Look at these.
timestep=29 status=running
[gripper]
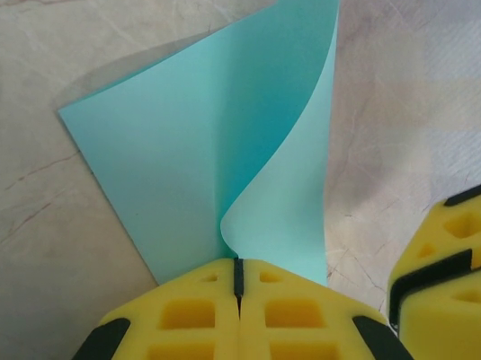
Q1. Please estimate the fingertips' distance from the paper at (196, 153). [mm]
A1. Approx. 36 millimeters

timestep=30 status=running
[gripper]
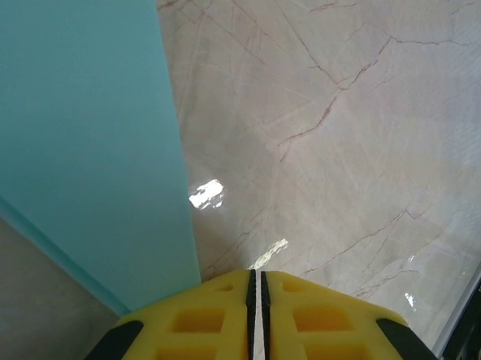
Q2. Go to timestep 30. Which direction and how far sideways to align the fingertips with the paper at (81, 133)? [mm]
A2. 31 millimeters to the left

